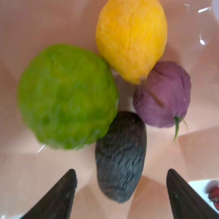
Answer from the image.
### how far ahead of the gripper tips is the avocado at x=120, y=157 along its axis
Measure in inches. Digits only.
0.7

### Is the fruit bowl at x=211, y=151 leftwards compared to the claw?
no

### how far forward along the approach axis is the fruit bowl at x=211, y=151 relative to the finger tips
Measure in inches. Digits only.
1.4

